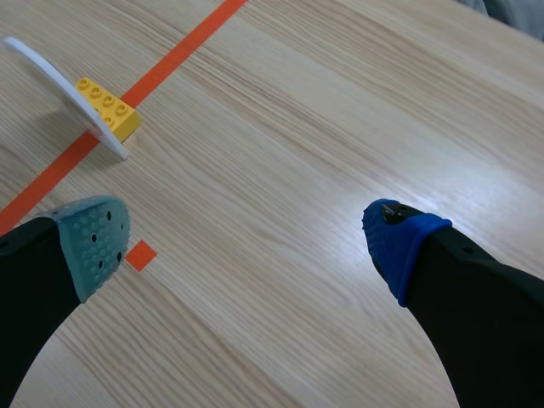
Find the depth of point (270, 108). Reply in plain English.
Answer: Depth: 31.4 centimeters.
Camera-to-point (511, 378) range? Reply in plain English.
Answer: Roughly 6.3 centimeters.
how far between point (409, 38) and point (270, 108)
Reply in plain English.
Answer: Roughly 16.1 centimeters.
